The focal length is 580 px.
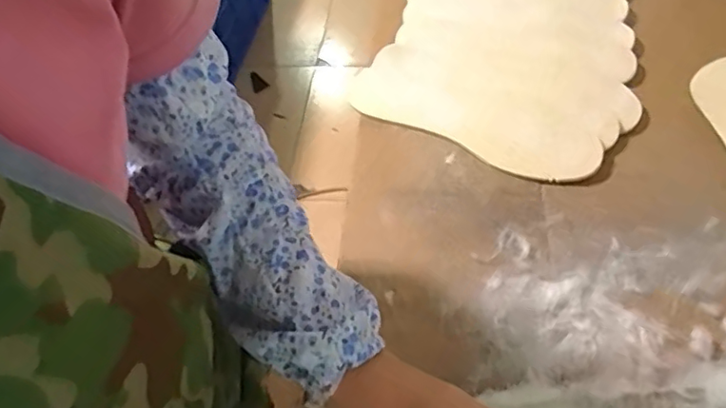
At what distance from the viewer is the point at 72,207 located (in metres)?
0.207

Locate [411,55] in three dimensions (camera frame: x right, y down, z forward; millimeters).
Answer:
(57, -169, 646)

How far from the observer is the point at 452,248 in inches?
20.28

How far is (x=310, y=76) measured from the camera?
177.4cm

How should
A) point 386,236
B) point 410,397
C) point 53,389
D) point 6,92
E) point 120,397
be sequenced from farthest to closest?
1. point 386,236
2. point 410,397
3. point 120,397
4. point 53,389
5. point 6,92

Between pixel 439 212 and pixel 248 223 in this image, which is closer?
pixel 248 223

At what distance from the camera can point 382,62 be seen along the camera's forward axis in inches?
25.36

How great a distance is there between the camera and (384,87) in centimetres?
63.1

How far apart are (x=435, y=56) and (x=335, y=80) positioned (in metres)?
1.157

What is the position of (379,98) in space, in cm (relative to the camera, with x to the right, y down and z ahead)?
(2.0, -11.6, 62.8)

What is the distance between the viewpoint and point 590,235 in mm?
504

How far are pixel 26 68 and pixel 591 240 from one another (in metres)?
0.441

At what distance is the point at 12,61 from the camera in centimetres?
19.4

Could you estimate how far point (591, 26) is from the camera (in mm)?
646

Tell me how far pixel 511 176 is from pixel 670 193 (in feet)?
0.499

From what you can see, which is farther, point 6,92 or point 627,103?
point 627,103

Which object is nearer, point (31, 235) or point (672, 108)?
point (31, 235)

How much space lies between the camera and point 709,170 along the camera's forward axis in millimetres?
515

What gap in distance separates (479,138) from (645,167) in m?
0.169

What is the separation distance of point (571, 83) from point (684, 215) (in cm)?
18.5

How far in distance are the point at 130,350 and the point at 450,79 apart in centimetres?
45.7

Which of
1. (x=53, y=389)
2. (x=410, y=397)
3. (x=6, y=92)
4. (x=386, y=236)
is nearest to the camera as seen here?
(x=6, y=92)

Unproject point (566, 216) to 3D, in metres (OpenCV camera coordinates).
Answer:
(0.191, 0.012, 0.520)
